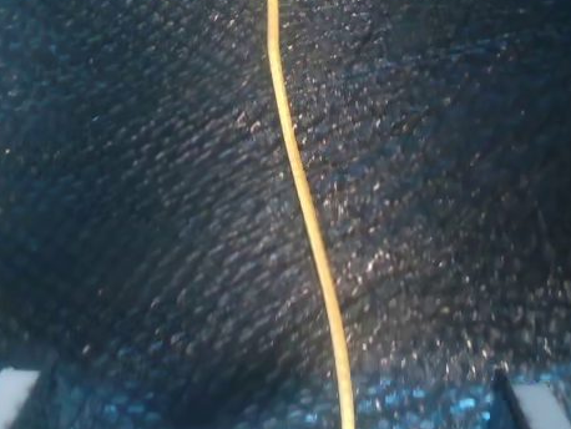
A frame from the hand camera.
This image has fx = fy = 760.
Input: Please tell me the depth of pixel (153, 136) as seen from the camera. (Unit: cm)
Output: 39.5 cm.
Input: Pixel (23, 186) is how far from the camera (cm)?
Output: 39.1 cm.
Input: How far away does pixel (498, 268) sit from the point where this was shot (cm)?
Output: 37.4 cm.
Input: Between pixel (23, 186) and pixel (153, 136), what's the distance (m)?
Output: 0.071 m.
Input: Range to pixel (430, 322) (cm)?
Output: 36.8 cm.
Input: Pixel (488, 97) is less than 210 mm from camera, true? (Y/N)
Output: N.
